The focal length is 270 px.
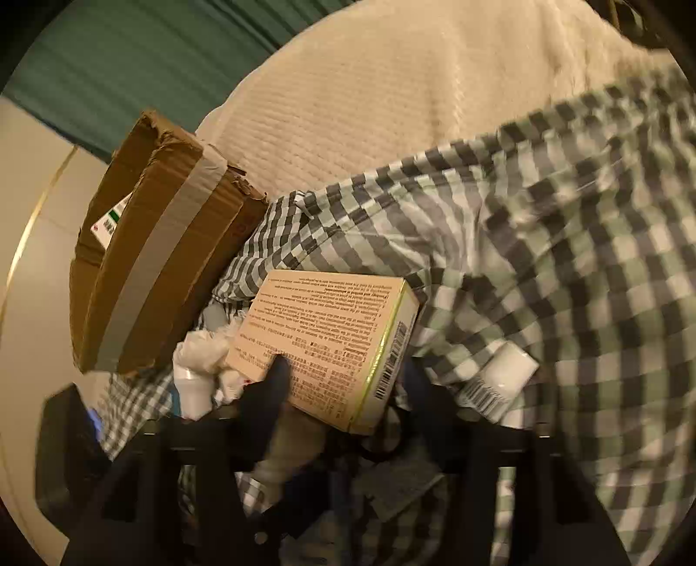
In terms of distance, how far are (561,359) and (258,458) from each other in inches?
4.48

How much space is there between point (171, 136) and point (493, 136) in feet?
0.75

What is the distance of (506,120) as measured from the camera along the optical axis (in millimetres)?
141

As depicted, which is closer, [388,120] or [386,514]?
[386,514]

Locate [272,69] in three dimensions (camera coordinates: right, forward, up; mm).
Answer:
(-110, 282, 326)

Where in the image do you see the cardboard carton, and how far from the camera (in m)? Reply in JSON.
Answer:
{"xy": [160, 261], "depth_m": 0.202}

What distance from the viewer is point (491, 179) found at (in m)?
0.13

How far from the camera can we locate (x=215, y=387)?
220 millimetres

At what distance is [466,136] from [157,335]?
1.149 ft

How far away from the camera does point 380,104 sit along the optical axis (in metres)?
0.20

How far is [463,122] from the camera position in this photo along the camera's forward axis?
15.7cm

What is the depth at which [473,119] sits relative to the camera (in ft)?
0.50

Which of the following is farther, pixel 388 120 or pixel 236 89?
pixel 236 89

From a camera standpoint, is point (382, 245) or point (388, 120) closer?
point (382, 245)

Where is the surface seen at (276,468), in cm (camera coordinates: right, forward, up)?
(-4.0, 12.2, -9.8)

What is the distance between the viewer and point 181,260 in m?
0.22

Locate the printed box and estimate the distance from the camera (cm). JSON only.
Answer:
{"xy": [326, 344], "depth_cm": 12.4}

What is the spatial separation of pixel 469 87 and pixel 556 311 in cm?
19.1

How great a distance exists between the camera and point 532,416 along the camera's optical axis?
86mm
